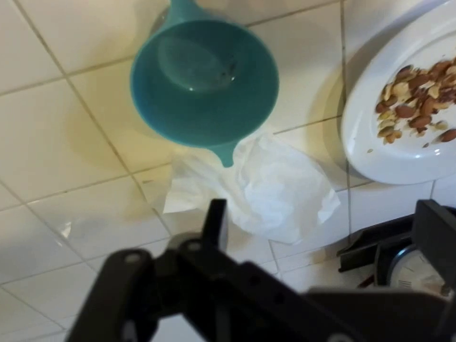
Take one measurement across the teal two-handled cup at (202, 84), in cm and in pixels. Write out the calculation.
Actual size: about 9.8 cm
Edges: (173, 141), (234, 24)
Size in the image = sqrt((234 - 173)^2 + (141 - 24)^2) = 132 px
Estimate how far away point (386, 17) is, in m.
0.284
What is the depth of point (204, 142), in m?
0.262
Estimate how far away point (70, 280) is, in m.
0.442
